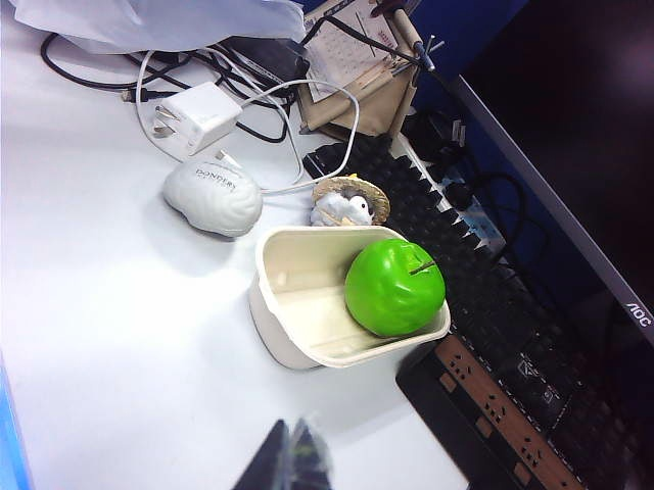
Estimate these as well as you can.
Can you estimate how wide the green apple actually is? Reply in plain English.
Probably around 8.0 cm.
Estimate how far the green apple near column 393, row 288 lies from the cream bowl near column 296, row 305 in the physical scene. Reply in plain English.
Roughly 7.9 cm in a straight line.
